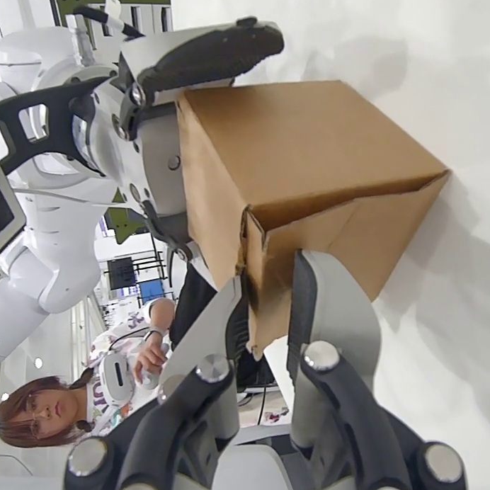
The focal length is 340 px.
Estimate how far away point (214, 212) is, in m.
0.137
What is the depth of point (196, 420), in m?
0.076
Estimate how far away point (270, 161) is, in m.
0.117
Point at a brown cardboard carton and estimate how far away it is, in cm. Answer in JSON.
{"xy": [286, 168], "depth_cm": 11.5}
